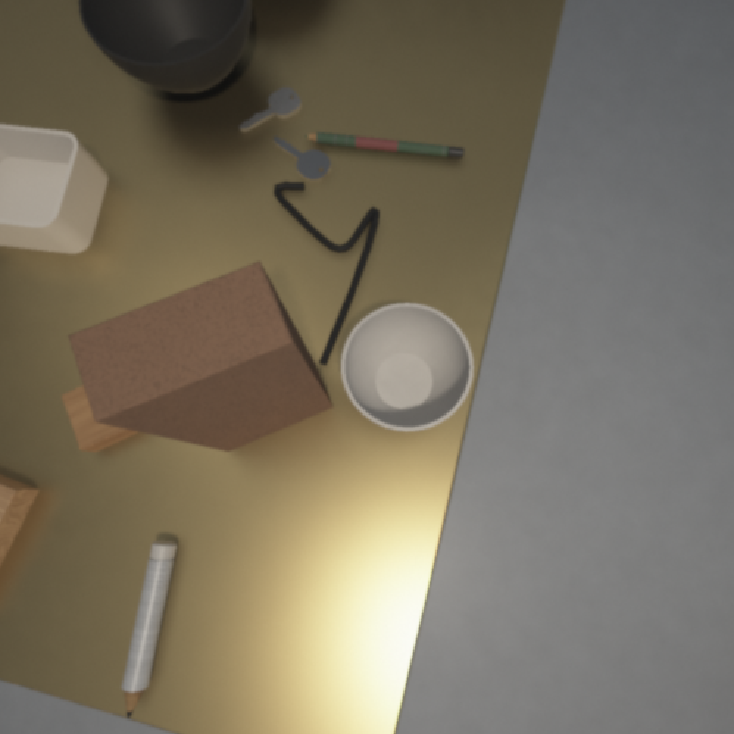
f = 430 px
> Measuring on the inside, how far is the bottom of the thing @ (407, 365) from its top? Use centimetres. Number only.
3.9
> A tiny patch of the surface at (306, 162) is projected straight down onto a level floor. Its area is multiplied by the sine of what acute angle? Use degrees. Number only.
89
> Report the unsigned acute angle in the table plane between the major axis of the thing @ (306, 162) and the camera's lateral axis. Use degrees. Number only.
39
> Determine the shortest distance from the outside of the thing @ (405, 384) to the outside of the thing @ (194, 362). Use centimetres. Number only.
1.2
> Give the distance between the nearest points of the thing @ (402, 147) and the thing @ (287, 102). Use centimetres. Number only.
2.5
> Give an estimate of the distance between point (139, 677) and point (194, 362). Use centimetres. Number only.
21.6
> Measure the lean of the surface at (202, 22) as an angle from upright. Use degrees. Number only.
49
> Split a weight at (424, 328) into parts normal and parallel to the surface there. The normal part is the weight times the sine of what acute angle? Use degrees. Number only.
24
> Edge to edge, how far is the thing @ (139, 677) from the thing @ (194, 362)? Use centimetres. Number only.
6.6
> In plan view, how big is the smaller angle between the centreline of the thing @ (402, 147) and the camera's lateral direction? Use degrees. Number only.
7
